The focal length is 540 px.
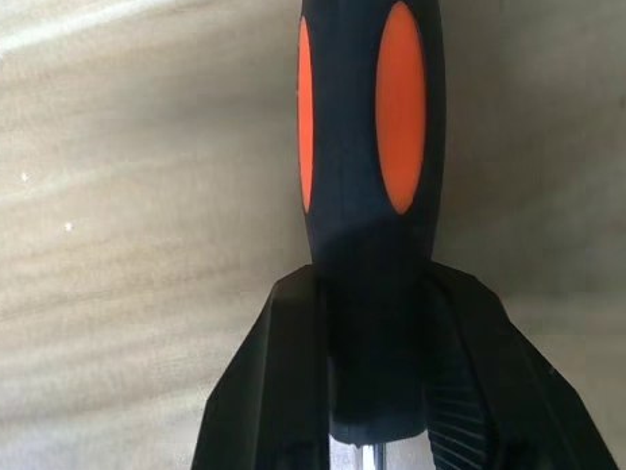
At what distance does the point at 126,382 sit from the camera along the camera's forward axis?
0.123 metres

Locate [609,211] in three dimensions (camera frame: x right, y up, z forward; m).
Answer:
(0.060, 0.005, 0.106)

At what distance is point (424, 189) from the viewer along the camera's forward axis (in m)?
0.084

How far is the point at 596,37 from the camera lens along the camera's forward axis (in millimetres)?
103

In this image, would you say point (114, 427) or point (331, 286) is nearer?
point (331, 286)

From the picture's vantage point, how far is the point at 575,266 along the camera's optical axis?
10.8cm

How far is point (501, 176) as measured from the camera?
0.352ft

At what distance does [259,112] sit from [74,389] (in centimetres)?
7.7

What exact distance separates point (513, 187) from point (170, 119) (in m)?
0.074

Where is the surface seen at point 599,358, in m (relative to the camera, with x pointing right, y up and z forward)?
(0.060, -0.026, 0.109)

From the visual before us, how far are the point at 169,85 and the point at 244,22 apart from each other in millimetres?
21

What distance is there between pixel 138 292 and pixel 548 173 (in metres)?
0.092

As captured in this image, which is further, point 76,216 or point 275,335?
point 76,216

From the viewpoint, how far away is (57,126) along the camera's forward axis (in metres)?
0.121

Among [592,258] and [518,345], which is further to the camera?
[592,258]

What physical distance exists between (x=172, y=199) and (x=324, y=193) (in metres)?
0.047

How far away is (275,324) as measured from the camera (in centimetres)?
7.5

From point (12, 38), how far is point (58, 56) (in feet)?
0.039

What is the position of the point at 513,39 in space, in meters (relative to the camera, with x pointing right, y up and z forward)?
(0.040, 0.039, 0.104)

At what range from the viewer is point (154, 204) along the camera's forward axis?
119mm

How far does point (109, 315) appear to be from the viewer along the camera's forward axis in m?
0.122
